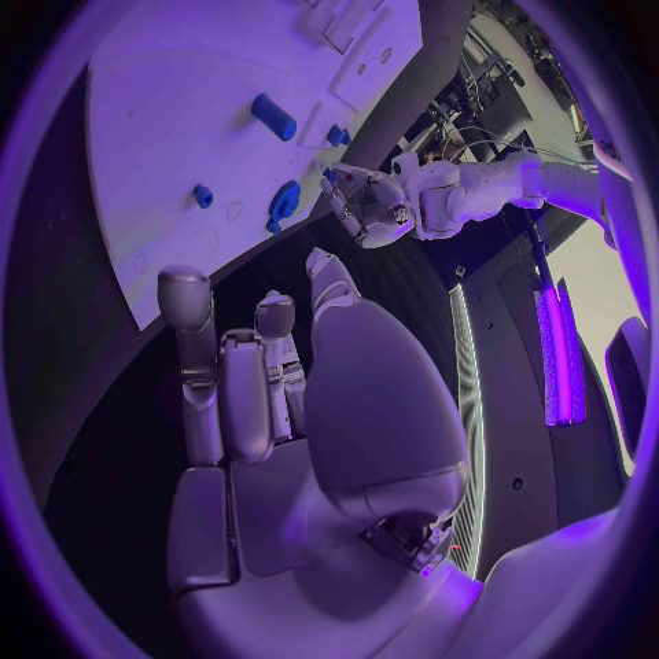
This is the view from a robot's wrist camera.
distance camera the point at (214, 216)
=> The camera is 0.165 m from the point at (214, 216).
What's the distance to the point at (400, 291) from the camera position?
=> 1.521 m or so.
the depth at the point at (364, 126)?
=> Roughly 0.290 m.
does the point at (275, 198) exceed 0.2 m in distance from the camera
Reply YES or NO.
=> YES
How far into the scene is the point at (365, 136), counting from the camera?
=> Close to 0.333 m.
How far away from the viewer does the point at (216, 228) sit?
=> Roughly 0.181 m.
